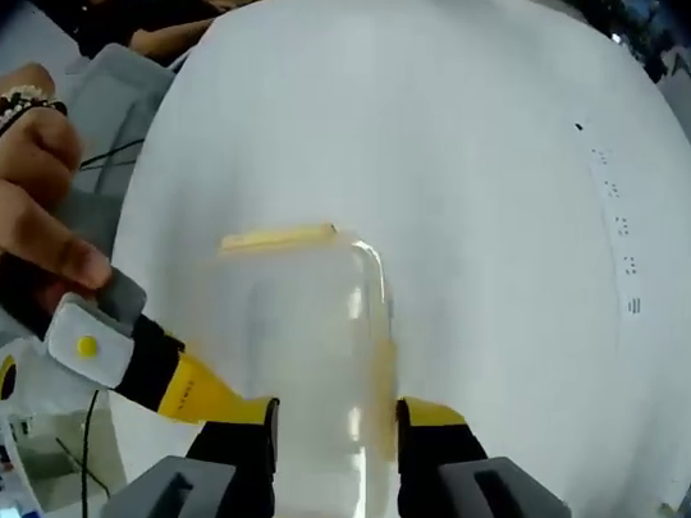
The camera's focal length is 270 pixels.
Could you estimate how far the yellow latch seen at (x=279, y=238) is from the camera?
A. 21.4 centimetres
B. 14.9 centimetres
A

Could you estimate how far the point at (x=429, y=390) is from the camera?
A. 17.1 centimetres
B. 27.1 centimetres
A

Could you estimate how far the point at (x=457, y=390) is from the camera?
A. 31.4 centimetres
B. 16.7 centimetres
B

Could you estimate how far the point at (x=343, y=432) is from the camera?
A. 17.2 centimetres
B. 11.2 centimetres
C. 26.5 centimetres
A

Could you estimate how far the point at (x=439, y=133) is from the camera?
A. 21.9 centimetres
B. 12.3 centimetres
A

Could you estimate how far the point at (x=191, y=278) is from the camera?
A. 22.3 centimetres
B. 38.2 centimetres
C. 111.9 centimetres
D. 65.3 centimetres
A

